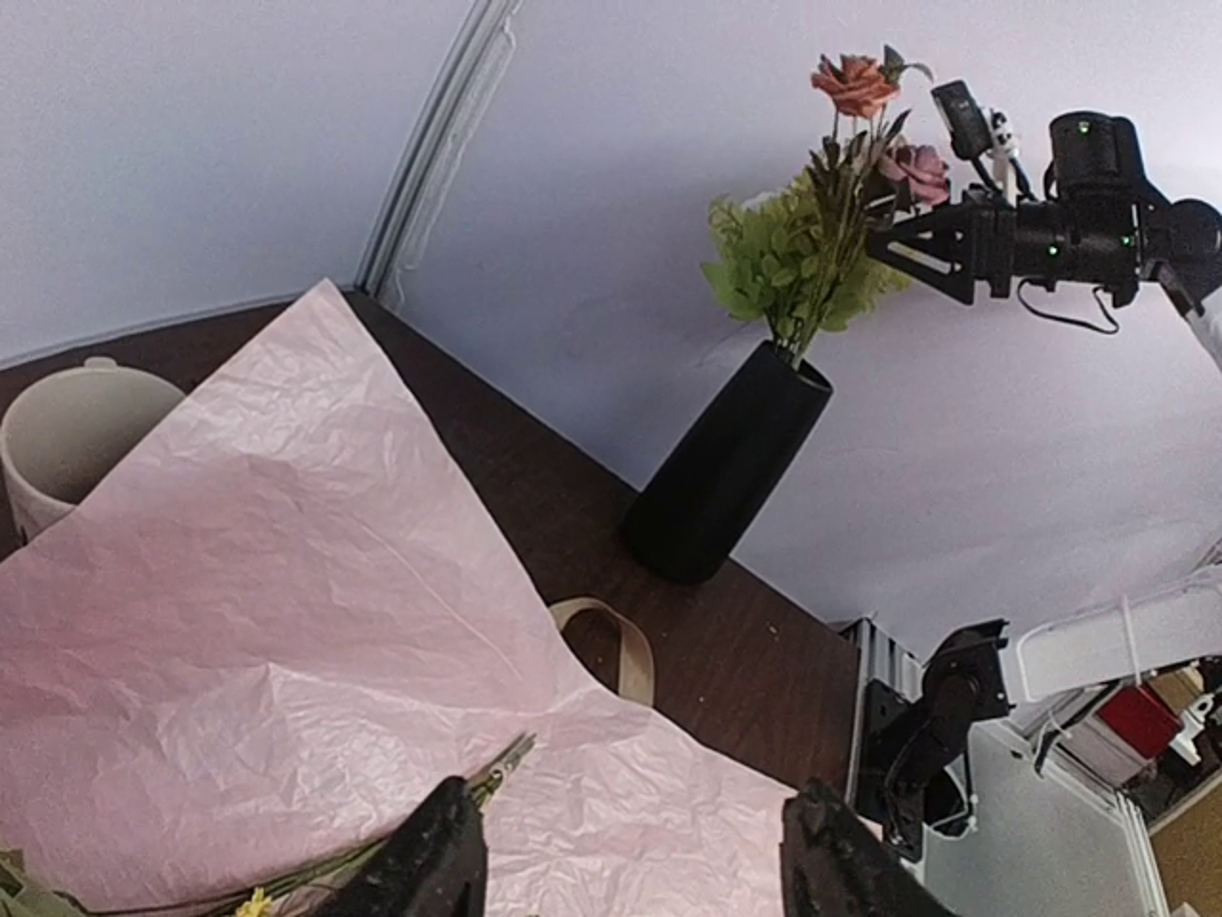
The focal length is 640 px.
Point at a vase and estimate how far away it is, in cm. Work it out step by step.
Position in the image: (690, 516)
Opposite edges: (685, 433), (768, 495)
Size in the image = √((768 − 685)² + (495 − 433)²) = 104 px
Actual size ≈ 8.5 cm
Depth = focal length × actual size ÷ size in the image = 640 × 8.5 ÷ 104 = 52.3 cm
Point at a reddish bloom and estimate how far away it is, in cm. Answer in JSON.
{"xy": [860, 90], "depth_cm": 34.5}
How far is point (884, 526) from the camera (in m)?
0.641
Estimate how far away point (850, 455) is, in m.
0.629
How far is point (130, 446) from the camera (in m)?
0.241
